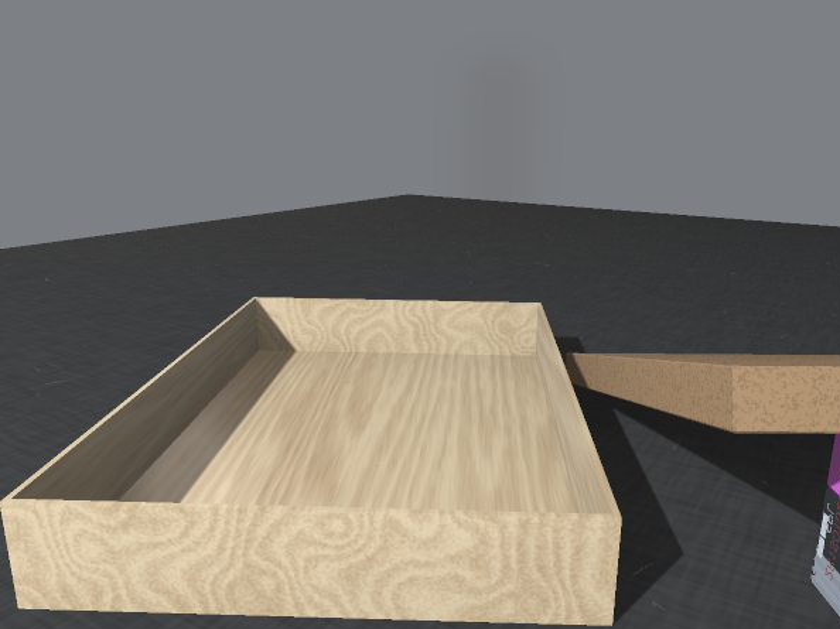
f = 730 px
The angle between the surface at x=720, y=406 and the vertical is 0 degrees.
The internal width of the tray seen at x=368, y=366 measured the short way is 16 centimetres.
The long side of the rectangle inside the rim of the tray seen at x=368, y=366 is 23 centimetres.
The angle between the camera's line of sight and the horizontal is 15 degrees.
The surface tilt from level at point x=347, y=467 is 0 degrees.
